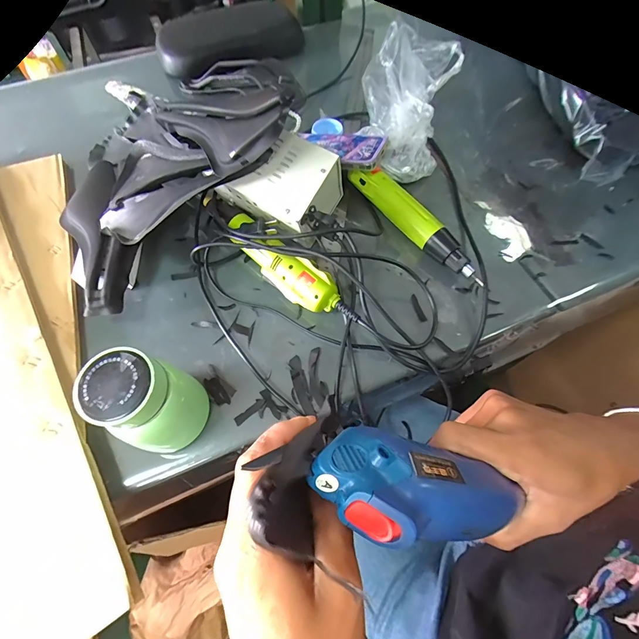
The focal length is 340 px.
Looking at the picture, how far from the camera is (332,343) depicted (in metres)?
0.406

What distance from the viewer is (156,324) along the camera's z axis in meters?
0.429

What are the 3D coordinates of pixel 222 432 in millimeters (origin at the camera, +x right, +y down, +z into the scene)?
(-105, 122, 372)

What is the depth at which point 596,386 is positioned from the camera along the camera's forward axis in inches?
28.86

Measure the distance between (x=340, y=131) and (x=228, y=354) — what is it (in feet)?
1.302

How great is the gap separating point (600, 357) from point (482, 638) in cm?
60.3

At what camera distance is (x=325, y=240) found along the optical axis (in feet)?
1.516

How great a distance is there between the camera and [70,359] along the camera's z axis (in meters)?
0.394

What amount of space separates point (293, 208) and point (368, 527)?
33.1 centimetres

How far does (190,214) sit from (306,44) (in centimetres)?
47.9

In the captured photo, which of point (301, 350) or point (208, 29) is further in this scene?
point (208, 29)

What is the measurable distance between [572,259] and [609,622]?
0.421 metres

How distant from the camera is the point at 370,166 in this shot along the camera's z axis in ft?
1.514

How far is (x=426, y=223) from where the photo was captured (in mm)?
448

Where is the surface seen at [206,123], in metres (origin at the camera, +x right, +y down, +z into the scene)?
(-0.135, -0.234, 0.412)

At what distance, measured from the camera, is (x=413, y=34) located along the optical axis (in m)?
0.507

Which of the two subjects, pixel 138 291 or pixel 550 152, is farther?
pixel 550 152

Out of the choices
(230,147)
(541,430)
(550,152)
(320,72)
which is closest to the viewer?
(541,430)

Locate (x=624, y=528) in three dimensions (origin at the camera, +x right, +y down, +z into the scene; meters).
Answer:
(0.192, 0.131, 0.216)

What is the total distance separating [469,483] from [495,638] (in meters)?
0.264

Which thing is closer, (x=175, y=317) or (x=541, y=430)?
(x=541, y=430)

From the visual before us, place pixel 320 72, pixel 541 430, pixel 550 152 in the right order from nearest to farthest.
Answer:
pixel 541 430
pixel 550 152
pixel 320 72

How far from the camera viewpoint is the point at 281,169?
1.323 ft
